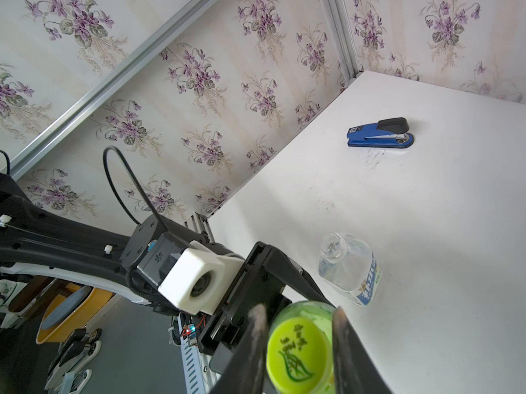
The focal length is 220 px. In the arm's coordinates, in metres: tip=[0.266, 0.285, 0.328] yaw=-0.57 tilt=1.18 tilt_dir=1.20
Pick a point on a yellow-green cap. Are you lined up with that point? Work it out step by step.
Yellow-green cap: at (298, 348)
Where the gripper would land if it went straight down: (307, 326)
Gap right in the image ≈ -0.003 m
Gap up in the image ≈ -0.008 m
Image right, in the arm's axes = (cos(yaw), sin(yaw)) = (cos(-0.57), sin(-0.57)) = (0.842, -0.540)
Image up, in the arm's axes = (-sin(yaw), cos(yaw)) = (0.540, 0.842)
Move = gap right × image right + gap up × image up = -0.003 × (0.842, -0.540) + (-0.008) × (0.540, 0.842) = (-0.007, -0.005) m
Target = tip + move = (0.266, 0.285) + (-0.007, -0.005) = (0.259, 0.280) m
Length of the move = √((-0.007)² + (-0.005)²) = 0.009 m
Lined up (within 0.02 m)? 0.009 < 0.02, so yes
